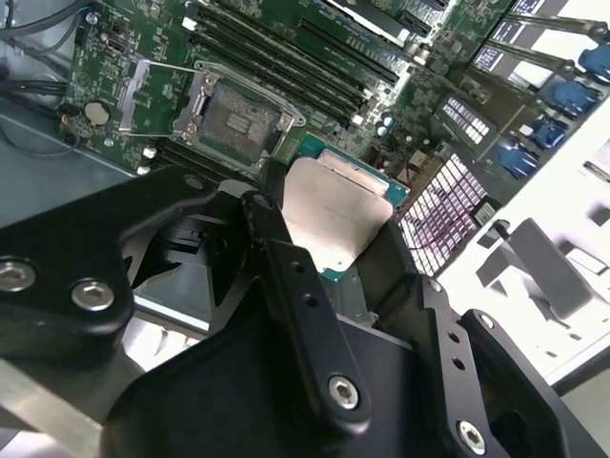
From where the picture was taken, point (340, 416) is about 5.9 cm away.
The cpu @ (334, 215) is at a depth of 14.9 cm.
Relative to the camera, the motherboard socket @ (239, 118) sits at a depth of 33.0 cm.
